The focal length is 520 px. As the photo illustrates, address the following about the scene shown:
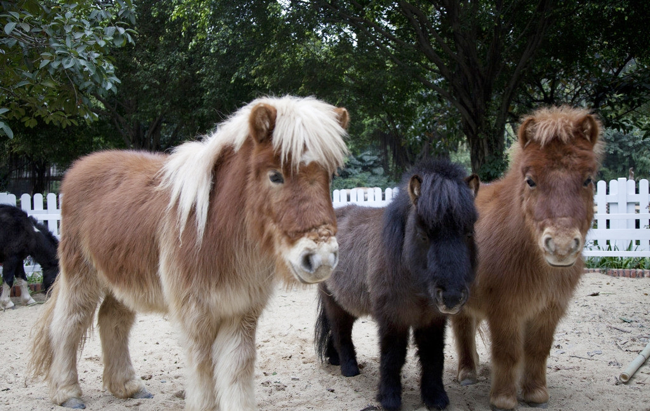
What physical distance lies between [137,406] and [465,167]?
11.2 feet

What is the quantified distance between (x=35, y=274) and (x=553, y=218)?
1080 centimetres

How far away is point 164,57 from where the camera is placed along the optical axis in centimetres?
1658

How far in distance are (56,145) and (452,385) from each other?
19.0 metres

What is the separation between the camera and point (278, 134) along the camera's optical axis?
2969mm

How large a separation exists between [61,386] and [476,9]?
9645 millimetres

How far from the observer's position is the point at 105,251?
3943 mm

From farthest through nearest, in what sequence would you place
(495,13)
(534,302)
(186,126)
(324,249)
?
(186,126) → (495,13) → (534,302) → (324,249)

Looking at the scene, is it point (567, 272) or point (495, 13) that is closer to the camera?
point (567, 272)

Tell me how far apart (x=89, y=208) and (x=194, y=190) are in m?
1.45

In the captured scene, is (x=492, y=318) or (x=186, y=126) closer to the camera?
(x=492, y=318)

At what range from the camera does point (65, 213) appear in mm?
4523

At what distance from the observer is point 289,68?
1292cm

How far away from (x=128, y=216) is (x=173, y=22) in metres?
15.1

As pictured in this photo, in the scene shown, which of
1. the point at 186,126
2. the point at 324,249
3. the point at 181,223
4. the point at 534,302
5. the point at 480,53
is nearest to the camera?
the point at 324,249

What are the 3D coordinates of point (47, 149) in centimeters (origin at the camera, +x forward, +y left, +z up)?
(2014, 1076, 217)

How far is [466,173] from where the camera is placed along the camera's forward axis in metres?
4.17

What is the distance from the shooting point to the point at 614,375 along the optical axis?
195 inches

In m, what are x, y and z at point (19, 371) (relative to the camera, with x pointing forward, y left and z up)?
(5.49, 3.23, -1.76)

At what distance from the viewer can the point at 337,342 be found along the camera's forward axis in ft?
17.3

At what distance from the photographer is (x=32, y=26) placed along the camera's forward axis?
409 cm

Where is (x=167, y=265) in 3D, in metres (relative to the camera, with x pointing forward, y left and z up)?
(3.43, 1.04, -0.40)

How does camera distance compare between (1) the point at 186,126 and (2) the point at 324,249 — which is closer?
(2) the point at 324,249
